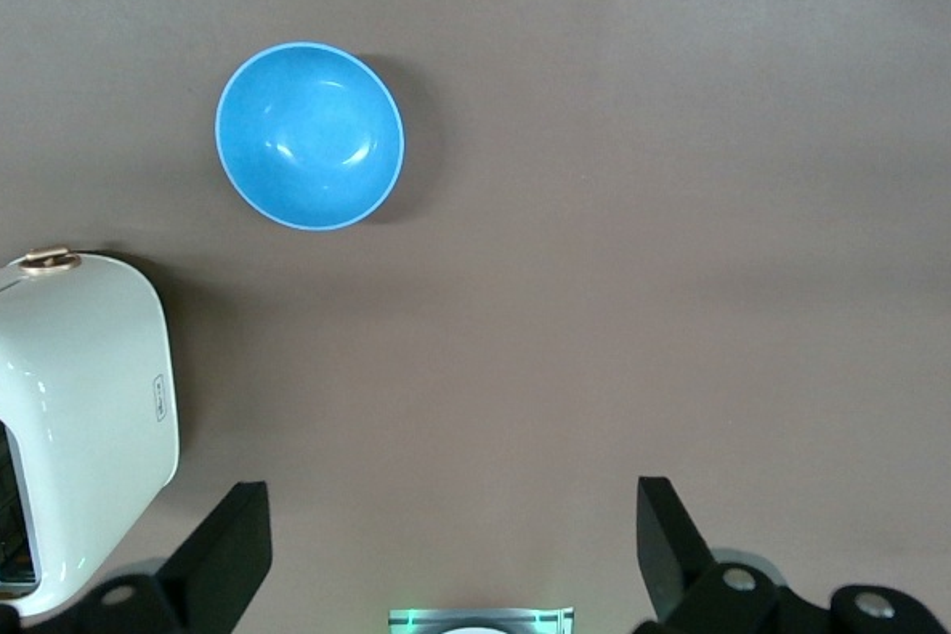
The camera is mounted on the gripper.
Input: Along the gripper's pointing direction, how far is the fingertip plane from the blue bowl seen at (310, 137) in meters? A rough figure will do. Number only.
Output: 0.33
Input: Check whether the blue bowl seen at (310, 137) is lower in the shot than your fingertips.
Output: no
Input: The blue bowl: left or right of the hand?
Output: left
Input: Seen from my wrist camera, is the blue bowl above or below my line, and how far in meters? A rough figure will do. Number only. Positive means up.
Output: 0.13
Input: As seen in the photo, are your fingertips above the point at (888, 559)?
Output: yes
